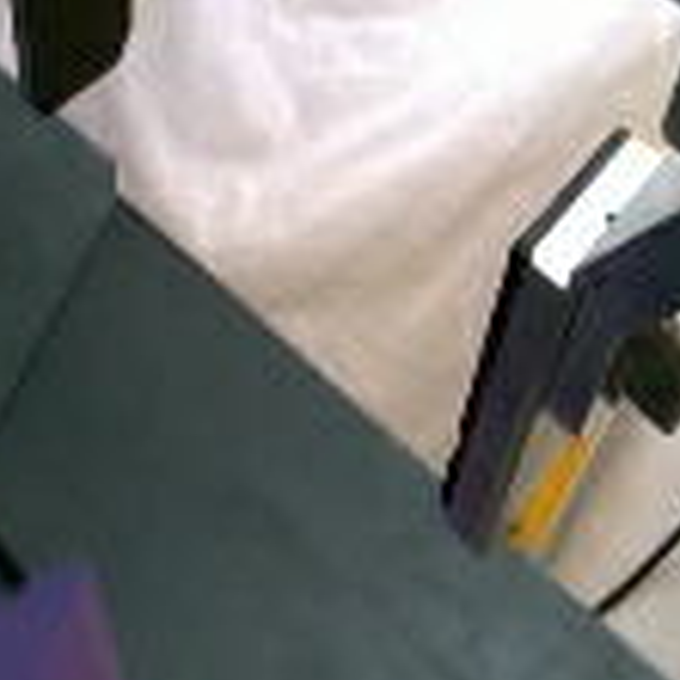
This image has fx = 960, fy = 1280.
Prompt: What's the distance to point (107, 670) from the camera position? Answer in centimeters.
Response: 15.3 centimeters

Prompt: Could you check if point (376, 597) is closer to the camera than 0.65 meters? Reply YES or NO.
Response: YES

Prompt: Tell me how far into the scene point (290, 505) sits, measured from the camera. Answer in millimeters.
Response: 501 millimeters

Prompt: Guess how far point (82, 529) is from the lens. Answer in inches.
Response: 18.7 inches

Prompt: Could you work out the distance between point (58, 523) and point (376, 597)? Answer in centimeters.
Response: 16.4 centimeters

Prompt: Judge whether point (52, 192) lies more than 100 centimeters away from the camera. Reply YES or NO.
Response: NO

